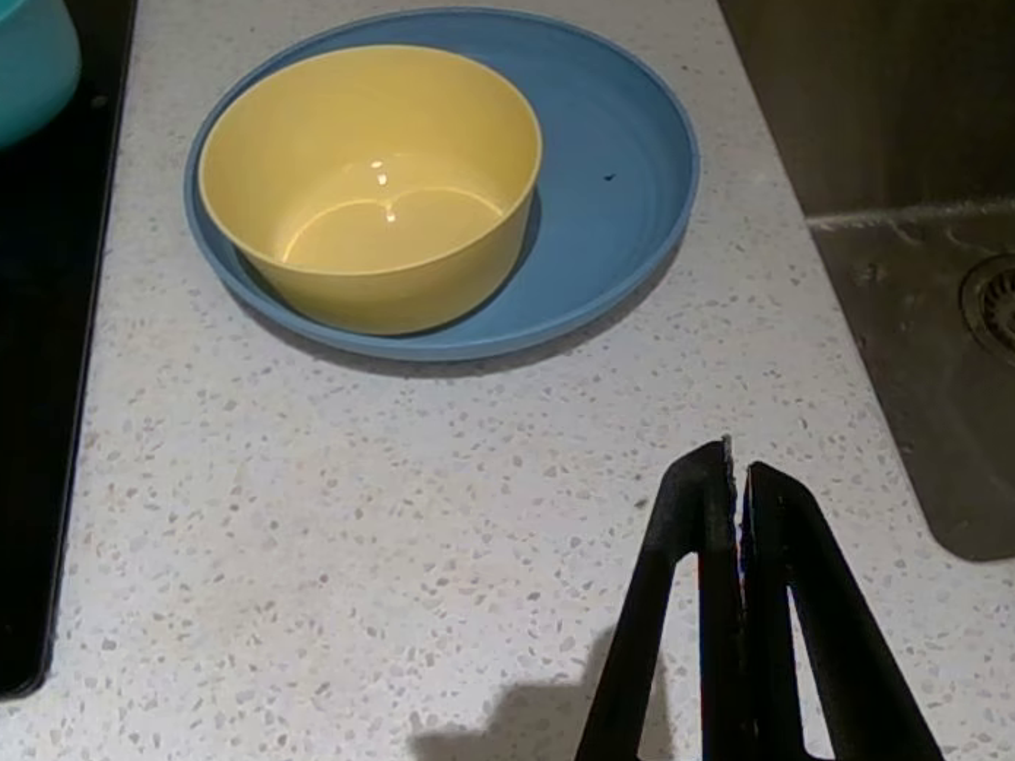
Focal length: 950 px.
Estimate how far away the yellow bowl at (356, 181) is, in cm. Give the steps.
Real size ≈ 12.2 cm
Opposite edges: (203, 148), (526, 218)
Size in pixels = √((526 - 203)² + (218 - 148)²) = 330 px
Distance = focal length × real size / size in pixels = 950 × 12.2 / 330 = 35.1 cm
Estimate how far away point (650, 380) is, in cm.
34.2
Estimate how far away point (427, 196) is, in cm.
37.8
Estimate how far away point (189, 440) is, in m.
0.323
